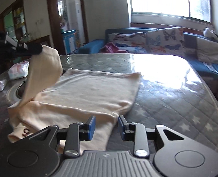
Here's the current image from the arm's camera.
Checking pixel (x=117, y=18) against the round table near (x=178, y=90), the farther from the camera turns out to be pixel (x=117, y=18).
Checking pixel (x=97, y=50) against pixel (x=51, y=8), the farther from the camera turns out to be pixel (x=51, y=8).
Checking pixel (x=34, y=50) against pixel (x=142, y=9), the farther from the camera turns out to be pixel (x=142, y=9).
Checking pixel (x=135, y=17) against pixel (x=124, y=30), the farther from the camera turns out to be pixel (x=135, y=17).
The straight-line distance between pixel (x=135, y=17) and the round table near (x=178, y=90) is 2.54 m.
